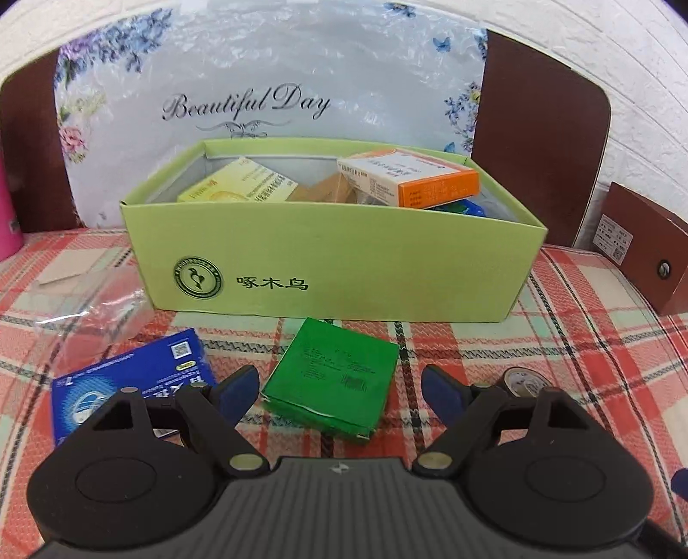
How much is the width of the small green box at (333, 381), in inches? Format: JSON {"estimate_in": 2.4}
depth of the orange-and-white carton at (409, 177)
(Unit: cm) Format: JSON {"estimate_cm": 19.7}
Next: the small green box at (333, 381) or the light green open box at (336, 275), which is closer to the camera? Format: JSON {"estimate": "small green box"}
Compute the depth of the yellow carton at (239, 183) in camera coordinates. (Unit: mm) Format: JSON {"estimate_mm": 243}
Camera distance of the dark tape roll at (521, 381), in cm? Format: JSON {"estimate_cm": 17.1}
